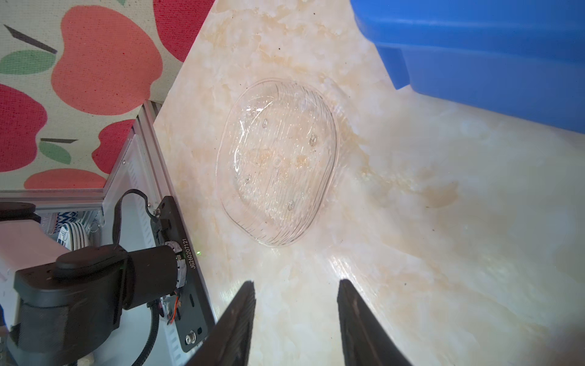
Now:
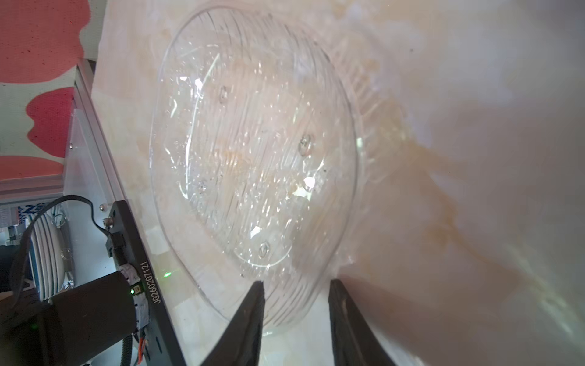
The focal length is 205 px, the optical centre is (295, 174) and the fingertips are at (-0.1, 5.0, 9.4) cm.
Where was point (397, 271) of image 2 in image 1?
[350, 194]
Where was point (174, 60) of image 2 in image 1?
[242, 104]
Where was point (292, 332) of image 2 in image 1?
[297, 248]
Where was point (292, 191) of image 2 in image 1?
[302, 166]
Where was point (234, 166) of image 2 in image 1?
[270, 159]
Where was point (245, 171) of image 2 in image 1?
[276, 160]
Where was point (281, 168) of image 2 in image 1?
[297, 154]
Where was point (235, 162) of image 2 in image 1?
[271, 156]
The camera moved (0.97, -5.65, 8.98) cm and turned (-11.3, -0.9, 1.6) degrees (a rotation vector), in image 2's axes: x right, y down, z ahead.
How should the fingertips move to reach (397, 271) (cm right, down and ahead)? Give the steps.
Same point in image 1: (350, 194)
Lens distortion: small
Without the rotation = (350, 194) rotated by (11.3, 0.9, -1.6) degrees = (354, 152)
Shift in y = 152 − 271 = -119 px
Pixels from centre = 152 − 174 = -22 px
Depth = (focal length × move down − pixels from centre × move ahead) / shift = (205 × (-5.65) − (-22) × 8.98) / (-119) = (-1158.25 − (-197.56)) / (-119) = -960.69 / (-119) = 8.1 cm
Right of the camera ≈ 4.0 cm
Down from the camera ≈ 3.6 cm
From the fingertips = (right, down, depth) − fingertips = (4.0, 3.6, 8.1) − (-0.1, 5.0, 9.4) = (4.1, -1.4, -1.3) cm
Would closing now pinch that exact spot? no
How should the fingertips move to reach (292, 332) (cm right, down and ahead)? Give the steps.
Same point in image 1: (297, 248)
Lens distortion: small
Without the rotation = (297, 248) rotated by (11.3, 0.9, -1.6) degrees = (301, 205)
Shift in y = 205 − 332 = -127 px
Pixels from centre = 205 − 174 = 31 px
Depth = (focal length × move down − pixels from centre × move ahead) / shift = (205 × (-5.65) − 31 × 8.98) / (-127) = (-1158.25 − 278.38) / (-127) = -1436.63 / (-127) = 11.3 cm
Right of the camera ≈ -0.2 cm
Down from the camera ≈ 8.2 cm
From the fingertips = (right, down, depth) − fingertips = (-0.2, 8.2, 11.3) − (-0.1, 5.0, 9.4) = (-0.1, 3.2, 1.9) cm
Would closing now pinch that exact spot? no
